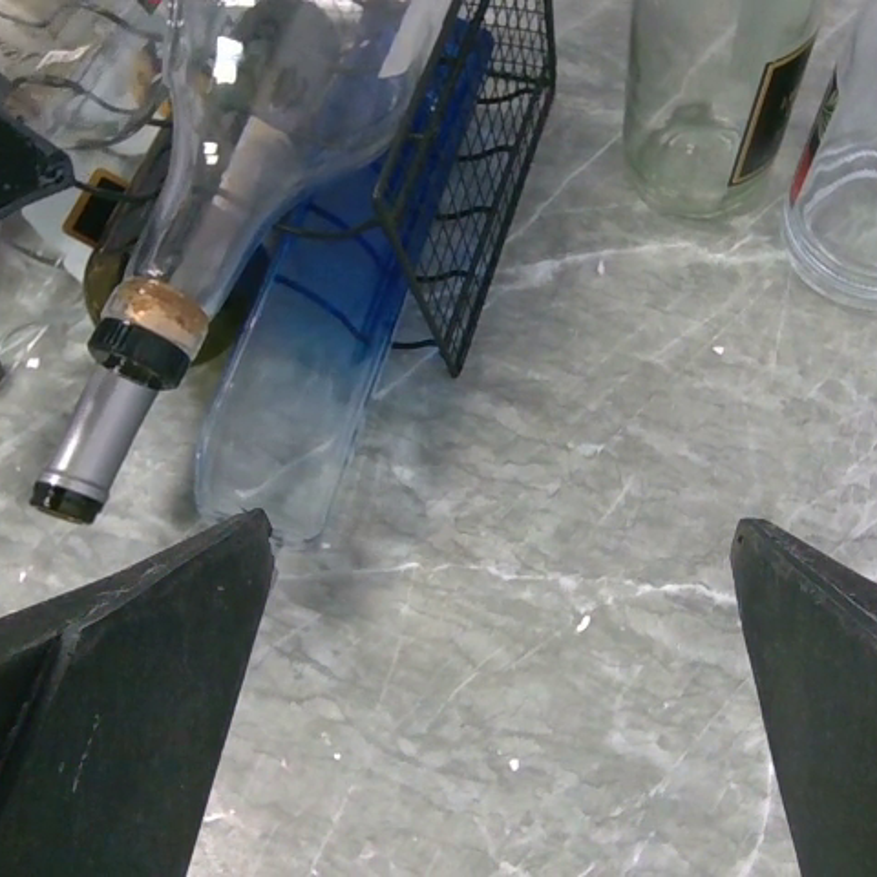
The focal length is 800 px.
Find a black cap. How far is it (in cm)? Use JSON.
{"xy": [128, 348], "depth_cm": 23.5}
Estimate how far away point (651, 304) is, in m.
0.416
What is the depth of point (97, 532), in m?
0.396
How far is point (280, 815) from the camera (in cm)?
34.5
